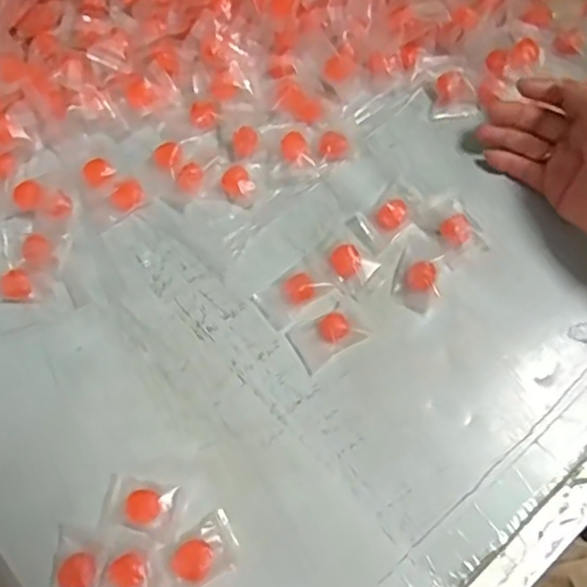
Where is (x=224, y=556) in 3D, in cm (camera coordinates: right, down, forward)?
(-4.2, 15.8, 35.2)

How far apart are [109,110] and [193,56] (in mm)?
77

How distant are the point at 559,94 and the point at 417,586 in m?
0.34

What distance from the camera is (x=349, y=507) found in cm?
36.5

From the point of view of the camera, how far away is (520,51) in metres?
0.44

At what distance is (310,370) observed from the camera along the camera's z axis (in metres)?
0.40

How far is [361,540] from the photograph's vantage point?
0.36 metres

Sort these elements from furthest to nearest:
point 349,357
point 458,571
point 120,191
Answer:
point 120,191 → point 349,357 → point 458,571

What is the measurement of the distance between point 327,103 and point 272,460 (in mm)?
271

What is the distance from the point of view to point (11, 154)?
1.495ft

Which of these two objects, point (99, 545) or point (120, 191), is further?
point (120, 191)

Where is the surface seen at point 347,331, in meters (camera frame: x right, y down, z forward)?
(0.036, 0.025, 0.392)

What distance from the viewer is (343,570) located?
353 millimetres

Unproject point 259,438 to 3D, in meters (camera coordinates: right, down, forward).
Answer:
(-0.022, 0.095, 0.381)

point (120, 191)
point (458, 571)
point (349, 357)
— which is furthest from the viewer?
point (120, 191)

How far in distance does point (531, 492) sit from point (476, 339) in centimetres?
10.1

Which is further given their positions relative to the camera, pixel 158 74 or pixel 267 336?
pixel 158 74

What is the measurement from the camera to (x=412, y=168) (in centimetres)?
44.2

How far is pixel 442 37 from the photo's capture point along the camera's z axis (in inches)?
18.46

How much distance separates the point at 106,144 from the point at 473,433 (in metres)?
0.35

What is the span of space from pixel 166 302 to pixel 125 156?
12.5 centimetres

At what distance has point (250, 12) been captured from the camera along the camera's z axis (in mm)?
458

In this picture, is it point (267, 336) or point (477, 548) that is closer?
point (477, 548)
